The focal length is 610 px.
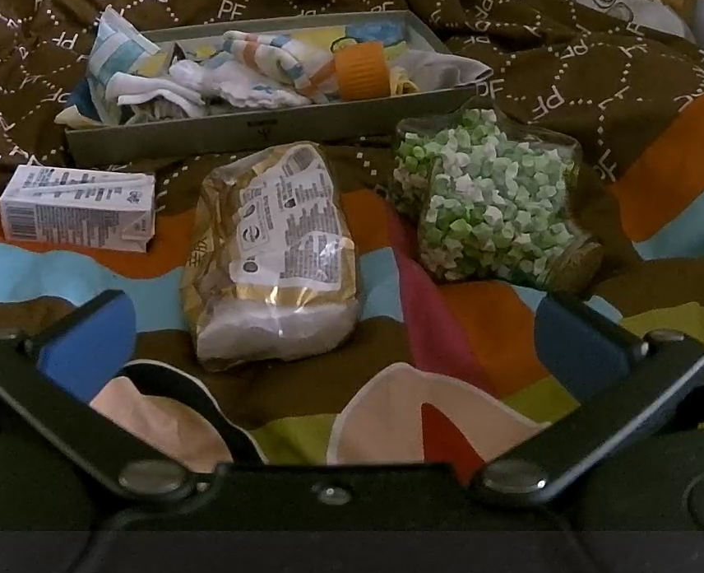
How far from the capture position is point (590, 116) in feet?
1.358

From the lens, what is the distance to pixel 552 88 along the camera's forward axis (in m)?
0.474

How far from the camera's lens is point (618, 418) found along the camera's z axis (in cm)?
6.8

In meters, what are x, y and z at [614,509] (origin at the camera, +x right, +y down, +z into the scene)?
(0.025, 0.023, 0.053)

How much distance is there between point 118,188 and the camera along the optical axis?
15.10 inches

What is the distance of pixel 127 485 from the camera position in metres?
0.058

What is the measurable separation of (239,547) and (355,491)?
14 mm

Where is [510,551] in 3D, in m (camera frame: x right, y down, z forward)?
(0.014, 0.024, 0.049)

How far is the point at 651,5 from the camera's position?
520 mm

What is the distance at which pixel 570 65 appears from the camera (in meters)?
0.493

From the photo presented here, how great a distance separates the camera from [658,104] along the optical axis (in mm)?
390

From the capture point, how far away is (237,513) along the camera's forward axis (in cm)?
5.7

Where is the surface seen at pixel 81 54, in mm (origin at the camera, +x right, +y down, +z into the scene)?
(-306, -249, 598)
